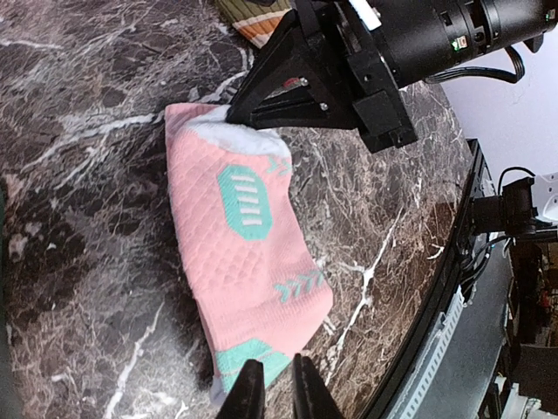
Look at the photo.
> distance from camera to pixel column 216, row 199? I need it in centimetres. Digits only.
17.0
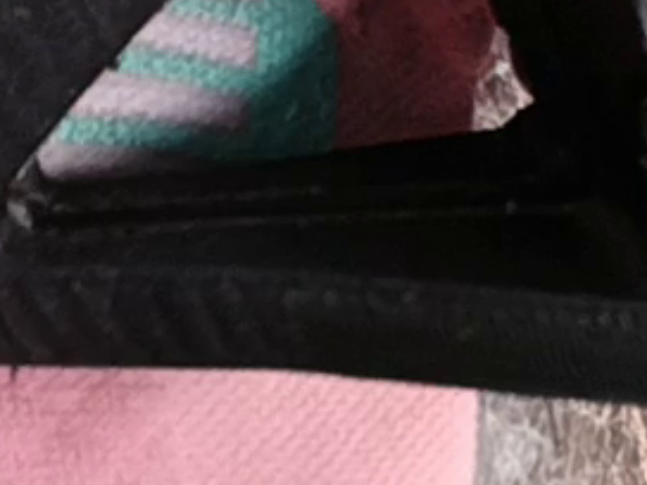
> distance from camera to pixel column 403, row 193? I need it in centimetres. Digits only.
6.3
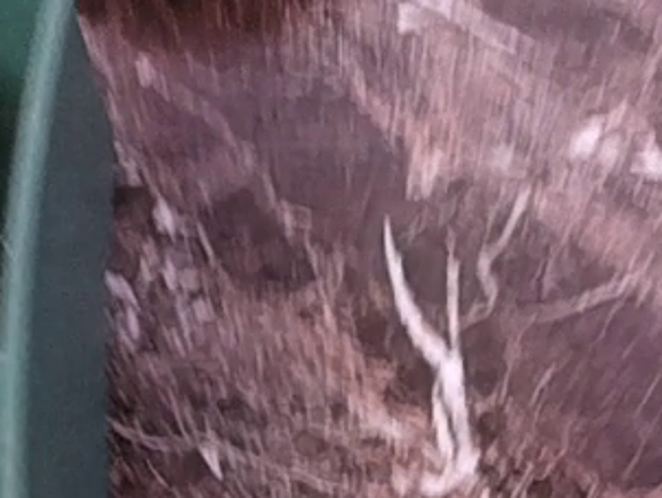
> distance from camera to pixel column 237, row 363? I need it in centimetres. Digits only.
21.5
